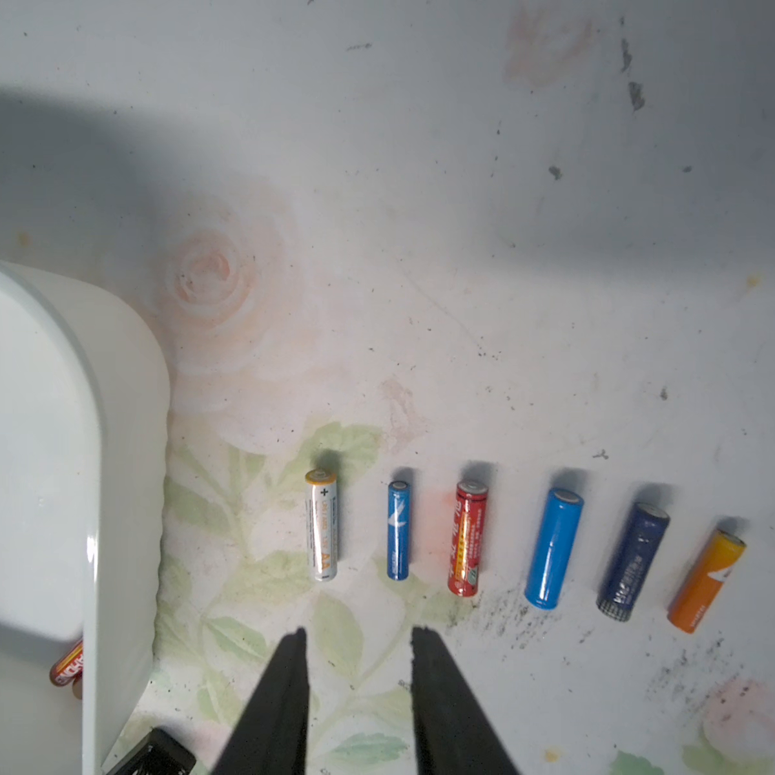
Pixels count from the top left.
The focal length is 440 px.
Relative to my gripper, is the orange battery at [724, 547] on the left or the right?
Should be right.
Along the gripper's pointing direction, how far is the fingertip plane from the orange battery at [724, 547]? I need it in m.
Approx. 0.072 m.
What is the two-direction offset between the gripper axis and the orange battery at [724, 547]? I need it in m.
It's 0.153 m to the right and 0.042 m down in the gripper's frame.
